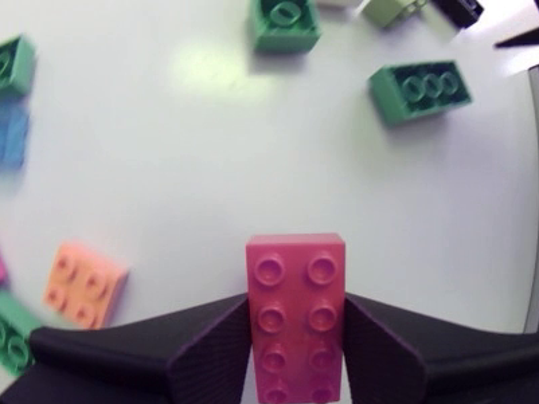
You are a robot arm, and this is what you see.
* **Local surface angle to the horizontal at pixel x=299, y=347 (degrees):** 16 deg
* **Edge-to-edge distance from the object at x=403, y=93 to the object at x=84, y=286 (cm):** 14.6 centimetres
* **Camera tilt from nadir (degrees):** 12 deg
